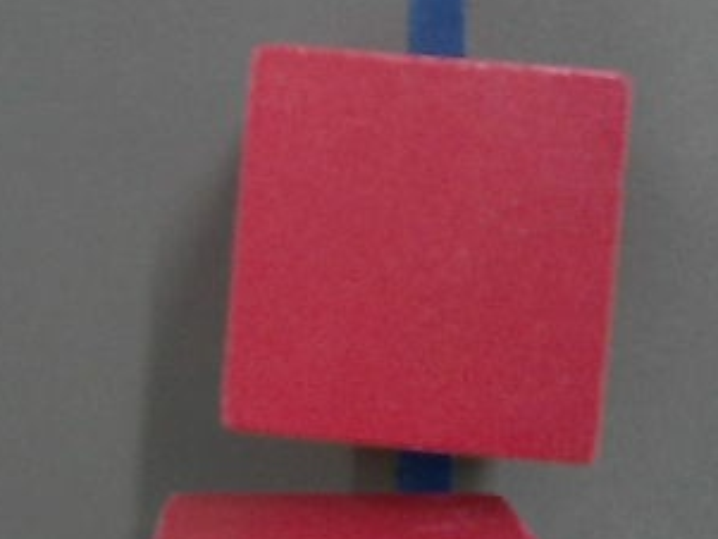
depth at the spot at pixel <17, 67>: 19 cm
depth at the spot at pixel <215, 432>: 20 cm
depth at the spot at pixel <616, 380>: 20 cm
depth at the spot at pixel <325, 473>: 20 cm
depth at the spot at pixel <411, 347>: 15 cm
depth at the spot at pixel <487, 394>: 15 cm
